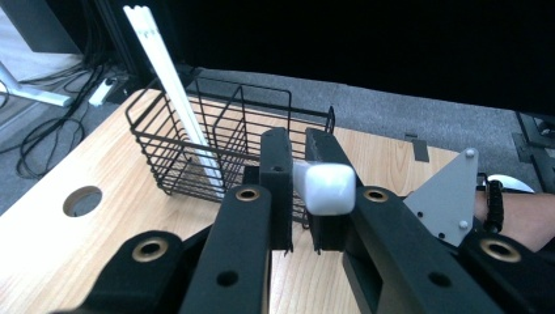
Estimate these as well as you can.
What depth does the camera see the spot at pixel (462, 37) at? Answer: It's 97.8 cm away.
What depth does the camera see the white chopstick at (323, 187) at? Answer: It's 7.5 cm away.
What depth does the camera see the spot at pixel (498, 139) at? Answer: It's 133.4 cm away.
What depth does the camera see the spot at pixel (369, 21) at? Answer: It's 101.1 cm away.
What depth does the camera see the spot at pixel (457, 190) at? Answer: It's 21.1 cm away.
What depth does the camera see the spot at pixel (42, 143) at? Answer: It's 135.5 cm away.
